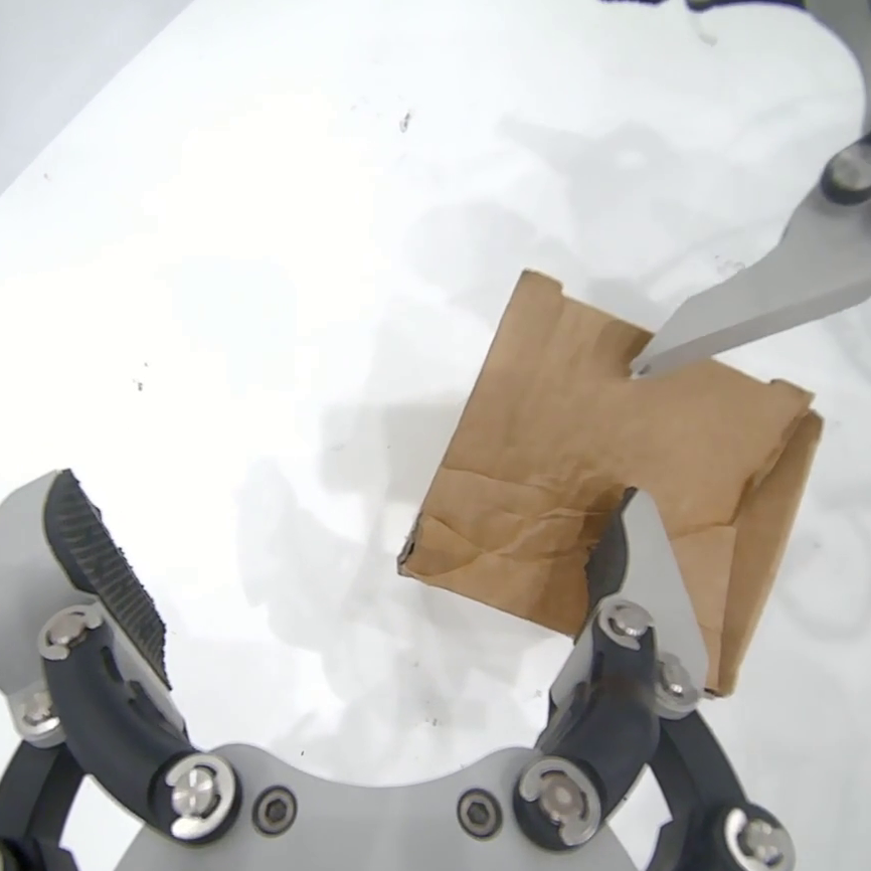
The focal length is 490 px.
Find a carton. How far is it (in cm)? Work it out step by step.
Location: (593, 438)
Opposite edges: (459, 419), (786, 546)
Size in the image = sqrt((786 - 459)**2 + (546 - 419)**2) = 351 px
Real size ~ 8.7 cm
Distance = focal length * real size / size in the image = 490 * 8.7 / 351 = 12.1 cm
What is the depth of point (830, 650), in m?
0.180
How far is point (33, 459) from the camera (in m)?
0.213
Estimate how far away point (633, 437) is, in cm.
11.9
